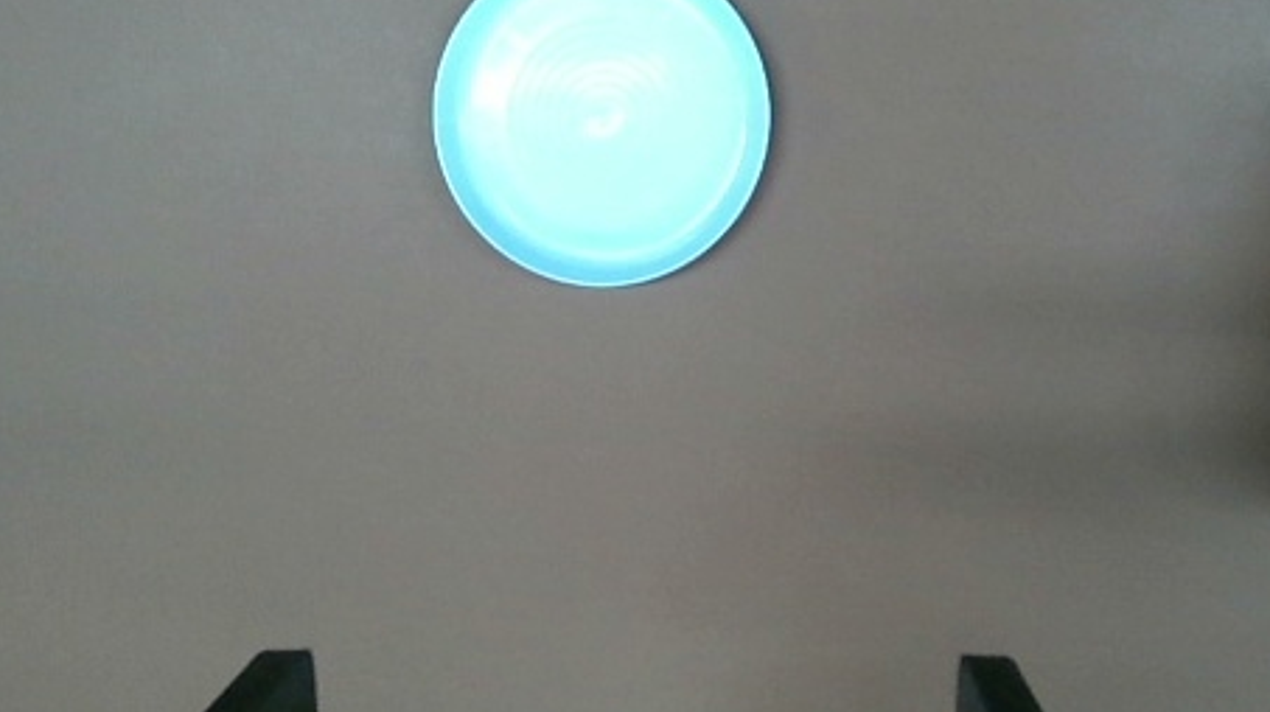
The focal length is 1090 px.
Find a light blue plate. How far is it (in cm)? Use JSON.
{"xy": [598, 96], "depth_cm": 60.1}
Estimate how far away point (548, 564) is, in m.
0.65
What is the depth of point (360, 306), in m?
0.63
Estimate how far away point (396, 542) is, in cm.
65.2
